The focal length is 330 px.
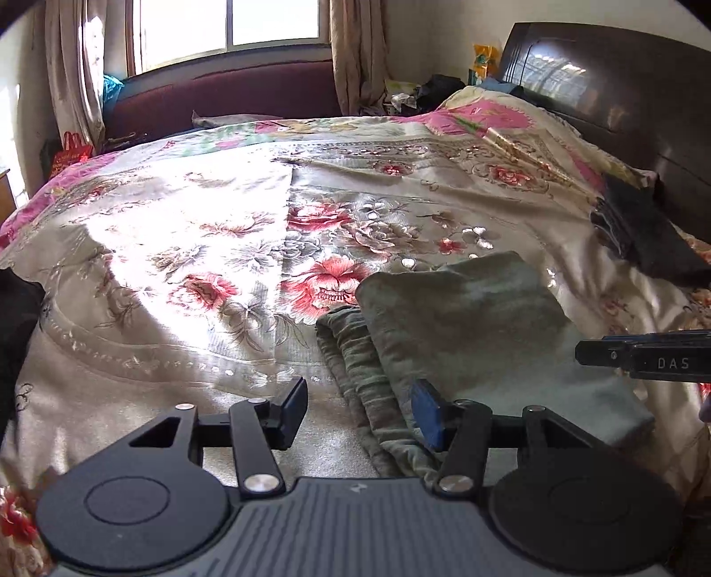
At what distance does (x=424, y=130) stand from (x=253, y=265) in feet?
2.48

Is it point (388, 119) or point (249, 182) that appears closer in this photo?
point (249, 182)

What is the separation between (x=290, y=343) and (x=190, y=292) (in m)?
0.12

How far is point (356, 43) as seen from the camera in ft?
5.38

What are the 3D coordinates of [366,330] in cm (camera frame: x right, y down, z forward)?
(0.6, 1.6, 23.4)

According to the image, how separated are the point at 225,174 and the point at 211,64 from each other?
186.1 centimetres

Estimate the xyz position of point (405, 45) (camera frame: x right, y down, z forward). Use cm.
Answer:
(32.2, -180.5, 173.5)

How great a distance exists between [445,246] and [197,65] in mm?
2293

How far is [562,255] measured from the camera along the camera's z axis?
15.42 inches

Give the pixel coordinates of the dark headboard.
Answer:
(622, 89)

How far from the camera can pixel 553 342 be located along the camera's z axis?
23.4 centimetres

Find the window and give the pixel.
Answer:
(231, 26)

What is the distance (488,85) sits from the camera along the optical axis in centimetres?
114.6

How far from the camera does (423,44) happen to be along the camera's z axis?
174.2 centimetres

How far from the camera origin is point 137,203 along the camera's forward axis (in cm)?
48.8

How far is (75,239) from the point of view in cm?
36.2

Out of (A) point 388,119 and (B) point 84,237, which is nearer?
(B) point 84,237

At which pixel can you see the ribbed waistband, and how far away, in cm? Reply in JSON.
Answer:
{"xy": [355, 377], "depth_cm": 21.3}

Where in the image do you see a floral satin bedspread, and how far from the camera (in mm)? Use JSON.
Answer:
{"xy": [221, 248], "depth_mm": 365}

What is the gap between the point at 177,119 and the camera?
1637 millimetres
